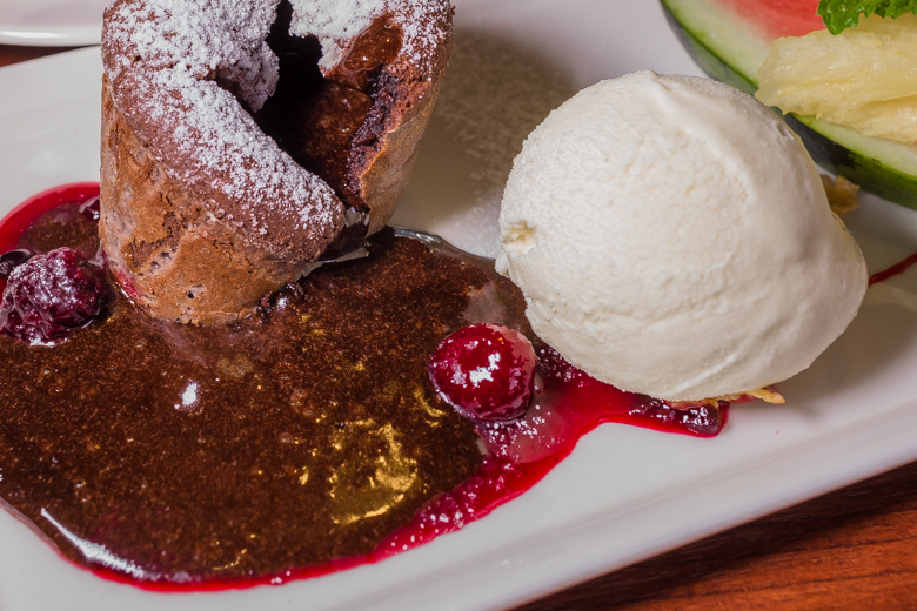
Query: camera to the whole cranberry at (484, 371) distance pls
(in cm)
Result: It's roughly 22.8 centimeters from the lens.
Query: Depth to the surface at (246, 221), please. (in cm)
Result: It's about 22.4 centimeters away.
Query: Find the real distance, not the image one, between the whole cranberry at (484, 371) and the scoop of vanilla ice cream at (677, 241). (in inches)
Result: My estimate is 1.5 inches.
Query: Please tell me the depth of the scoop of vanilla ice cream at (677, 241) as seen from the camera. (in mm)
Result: Roughly 219 millimeters.
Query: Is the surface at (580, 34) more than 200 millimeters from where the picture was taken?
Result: yes
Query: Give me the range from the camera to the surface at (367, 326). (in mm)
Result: I'd say 244 millimeters.
